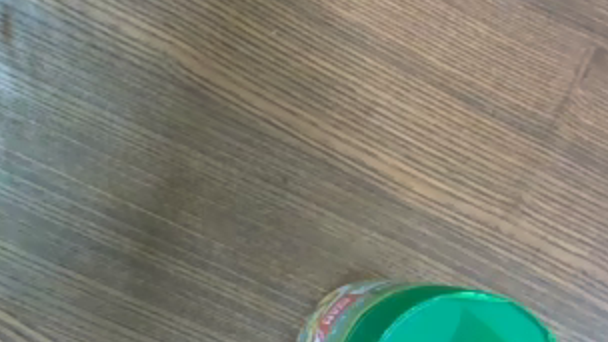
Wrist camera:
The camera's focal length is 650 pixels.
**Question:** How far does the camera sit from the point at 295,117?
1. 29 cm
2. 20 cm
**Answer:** 1

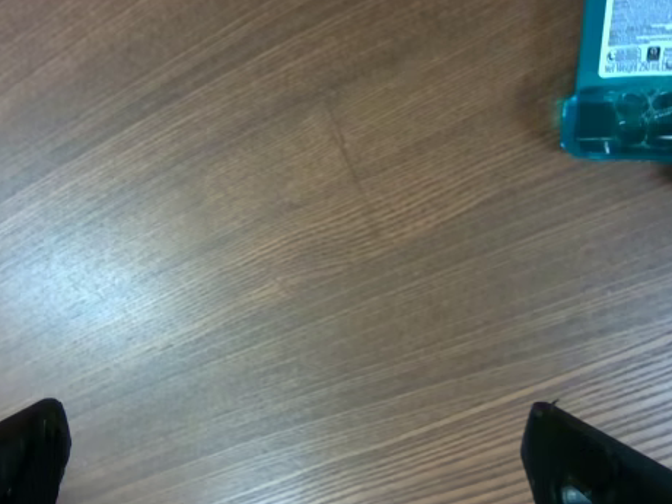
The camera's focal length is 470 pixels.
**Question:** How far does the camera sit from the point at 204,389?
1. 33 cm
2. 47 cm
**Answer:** 1

